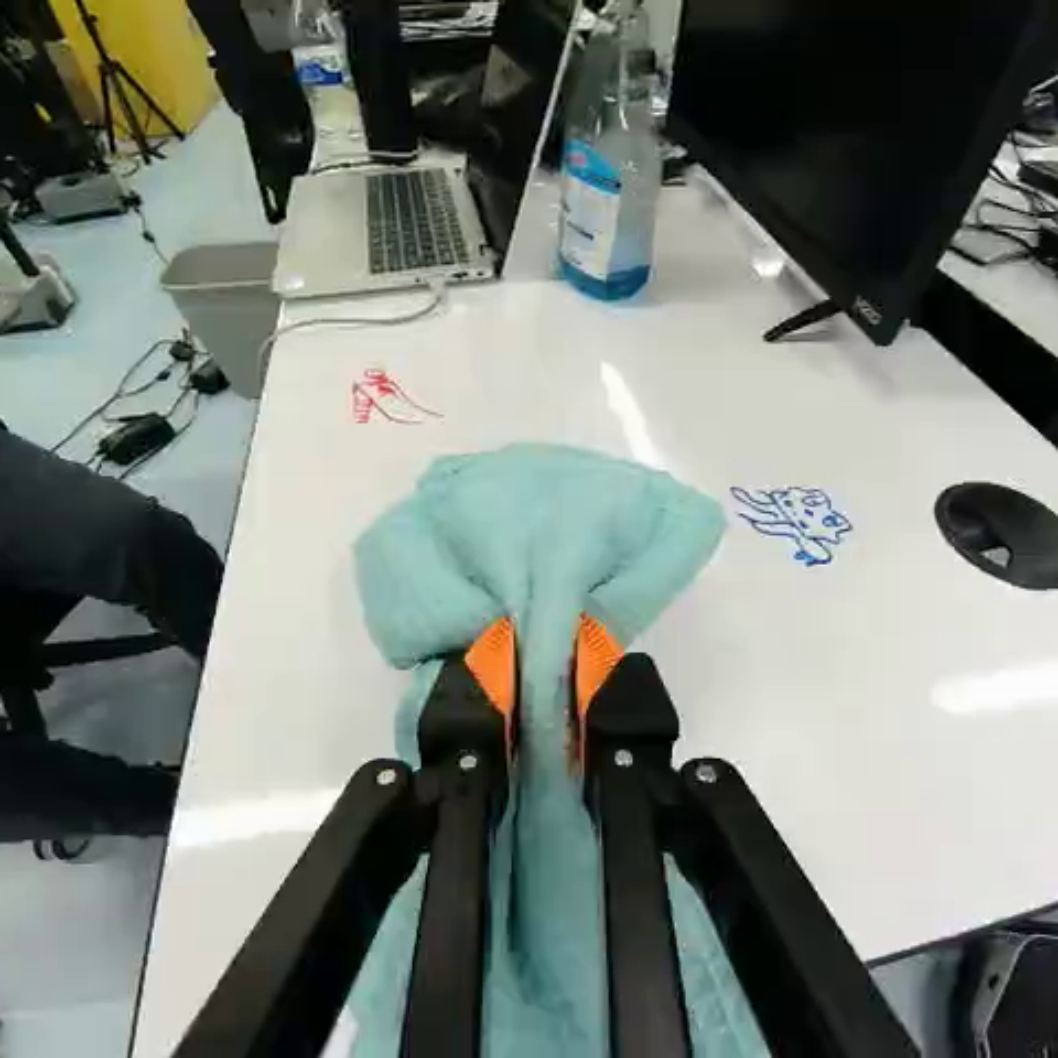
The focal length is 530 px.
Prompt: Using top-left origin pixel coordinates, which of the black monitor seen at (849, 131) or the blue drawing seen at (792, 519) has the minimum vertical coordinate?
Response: The black monitor

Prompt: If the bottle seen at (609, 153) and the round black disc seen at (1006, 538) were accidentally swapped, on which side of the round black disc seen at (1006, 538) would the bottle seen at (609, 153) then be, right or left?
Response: Right

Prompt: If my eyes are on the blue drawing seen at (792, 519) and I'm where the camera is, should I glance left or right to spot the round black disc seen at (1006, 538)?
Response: Right

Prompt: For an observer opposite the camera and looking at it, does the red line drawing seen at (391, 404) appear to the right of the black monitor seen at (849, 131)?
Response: Yes

